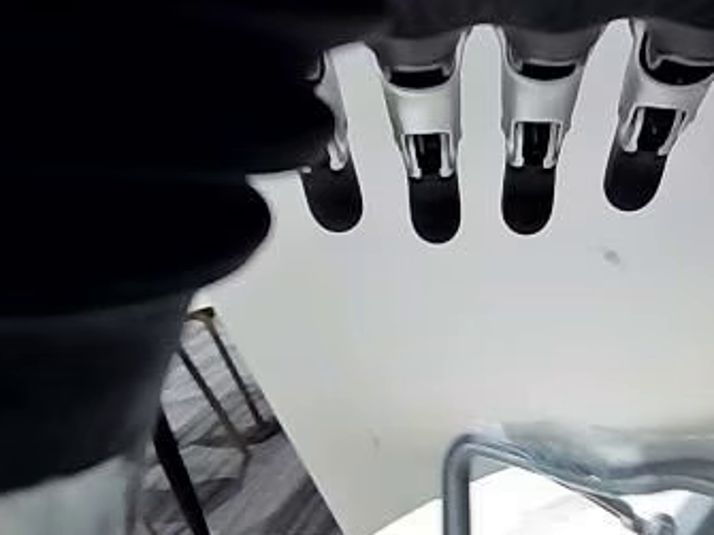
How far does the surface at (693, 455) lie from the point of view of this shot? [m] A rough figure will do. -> Close to 0.13 meters.
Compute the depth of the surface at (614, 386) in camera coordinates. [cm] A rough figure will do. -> Its depth is about 52 centimeters.
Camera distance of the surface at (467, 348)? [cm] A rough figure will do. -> Around 58 centimeters.
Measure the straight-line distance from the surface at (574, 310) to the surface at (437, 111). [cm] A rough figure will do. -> Somewhere around 41 centimeters.
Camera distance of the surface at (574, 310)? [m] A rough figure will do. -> It's 0.51 meters away.
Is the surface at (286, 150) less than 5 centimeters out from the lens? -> no
